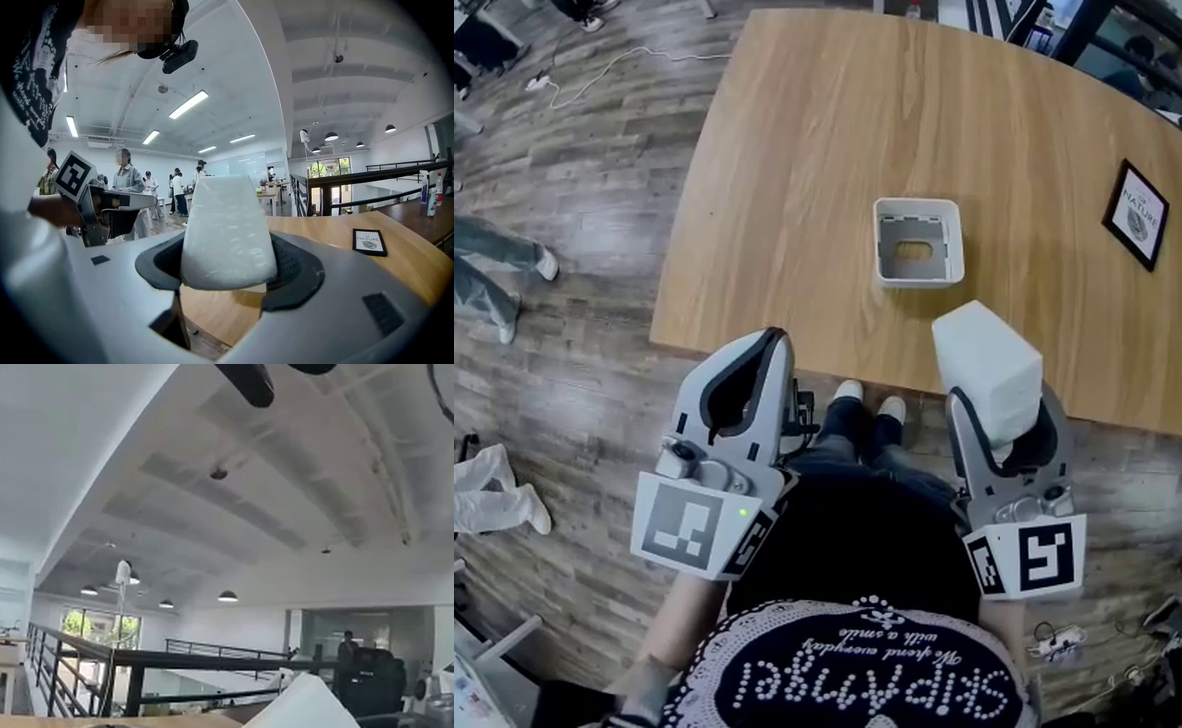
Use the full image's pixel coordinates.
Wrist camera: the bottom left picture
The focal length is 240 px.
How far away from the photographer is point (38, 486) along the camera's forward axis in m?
3.576

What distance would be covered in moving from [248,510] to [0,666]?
4.759 metres

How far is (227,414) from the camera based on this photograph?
2.902 m

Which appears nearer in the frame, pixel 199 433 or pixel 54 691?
pixel 54 691

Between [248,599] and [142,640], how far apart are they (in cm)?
300.6

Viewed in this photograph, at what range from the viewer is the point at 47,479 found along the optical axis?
3.459m

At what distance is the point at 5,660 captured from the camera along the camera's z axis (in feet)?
3.353

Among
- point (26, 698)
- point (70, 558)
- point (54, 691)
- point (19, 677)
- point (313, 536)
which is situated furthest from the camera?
point (313, 536)

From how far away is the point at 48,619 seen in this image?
4316 millimetres

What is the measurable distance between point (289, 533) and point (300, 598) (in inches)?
63.29

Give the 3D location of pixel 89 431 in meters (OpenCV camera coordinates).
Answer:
(-1.639, -1.638, 2.829)

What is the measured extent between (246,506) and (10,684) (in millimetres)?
4732

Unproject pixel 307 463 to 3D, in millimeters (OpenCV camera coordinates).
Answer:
(1186, -1184, 3785)

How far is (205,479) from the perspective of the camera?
13.670 ft

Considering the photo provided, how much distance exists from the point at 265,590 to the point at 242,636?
1345mm

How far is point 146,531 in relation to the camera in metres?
5.361

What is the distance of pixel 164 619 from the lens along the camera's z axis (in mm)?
6014

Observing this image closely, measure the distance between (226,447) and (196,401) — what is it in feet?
8.093

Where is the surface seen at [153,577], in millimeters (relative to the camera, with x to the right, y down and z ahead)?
(-1959, 833, 6391)

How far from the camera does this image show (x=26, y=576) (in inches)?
148.47

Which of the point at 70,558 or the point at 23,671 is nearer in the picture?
the point at 23,671

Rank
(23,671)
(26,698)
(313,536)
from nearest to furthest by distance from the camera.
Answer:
(26,698), (23,671), (313,536)

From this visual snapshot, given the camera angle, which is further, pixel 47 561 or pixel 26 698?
pixel 47 561
